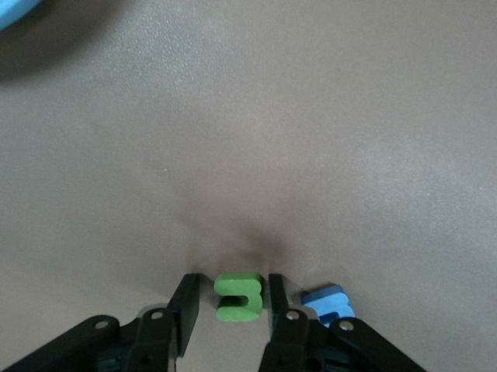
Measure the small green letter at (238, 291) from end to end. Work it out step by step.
Physical size ≈ 2.5 cm
Edges: (238, 273), (238, 321)
Apparent size = 321 − 273 = 48 px
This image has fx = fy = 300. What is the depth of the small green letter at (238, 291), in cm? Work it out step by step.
Depth = focal length × physical size / apparent size = 300 × 2.5 / 48 = 15.6 cm
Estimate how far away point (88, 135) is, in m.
0.143
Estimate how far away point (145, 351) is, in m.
0.091
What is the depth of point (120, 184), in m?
0.147
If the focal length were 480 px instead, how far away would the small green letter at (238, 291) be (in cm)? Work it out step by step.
Depth = focal length × physical size / apparent size = 480 × 2.5 / 48 = 25.0 cm
